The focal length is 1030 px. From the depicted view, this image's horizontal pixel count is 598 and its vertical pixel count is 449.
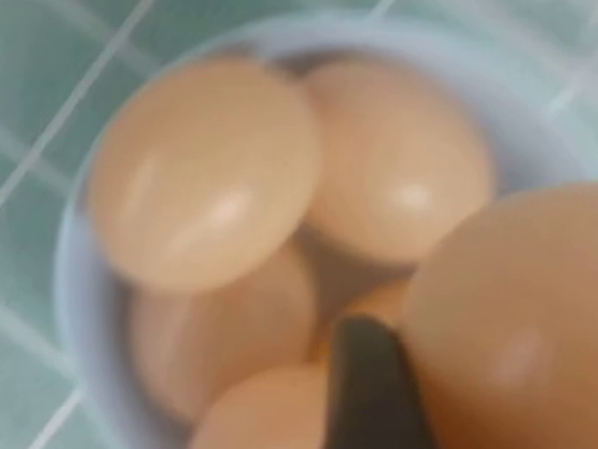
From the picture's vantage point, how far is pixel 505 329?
0.106 meters

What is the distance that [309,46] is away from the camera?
227 millimetres

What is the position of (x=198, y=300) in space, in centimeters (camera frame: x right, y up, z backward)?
(-2.2, -1.7, -22.6)

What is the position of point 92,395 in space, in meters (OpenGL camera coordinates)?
(-0.046, -0.038, -0.227)

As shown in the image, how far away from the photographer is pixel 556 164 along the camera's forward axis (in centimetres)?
22.8

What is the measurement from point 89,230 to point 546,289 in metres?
0.139

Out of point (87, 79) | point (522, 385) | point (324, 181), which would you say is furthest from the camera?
point (87, 79)

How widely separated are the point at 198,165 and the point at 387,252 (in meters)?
0.054

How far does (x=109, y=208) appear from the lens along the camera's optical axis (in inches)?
7.96

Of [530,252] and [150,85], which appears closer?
[530,252]

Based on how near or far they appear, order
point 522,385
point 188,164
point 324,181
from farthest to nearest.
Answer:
point 324,181 > point 188,164 > point 522,385

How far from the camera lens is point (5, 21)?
26.2cm

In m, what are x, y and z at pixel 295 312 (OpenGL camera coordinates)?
(-0.001, -0.020, -0.230)

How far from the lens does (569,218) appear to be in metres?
0.112

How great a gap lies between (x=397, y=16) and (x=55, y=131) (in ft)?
0.305

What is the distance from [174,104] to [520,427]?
0.116 metres

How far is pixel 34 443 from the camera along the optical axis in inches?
10.91

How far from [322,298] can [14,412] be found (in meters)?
0.095

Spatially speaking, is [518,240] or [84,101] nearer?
[518,240]

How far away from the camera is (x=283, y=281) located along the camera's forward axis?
0.755 ft

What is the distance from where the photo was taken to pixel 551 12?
261 millimetres

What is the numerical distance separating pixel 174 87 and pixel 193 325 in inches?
2.20
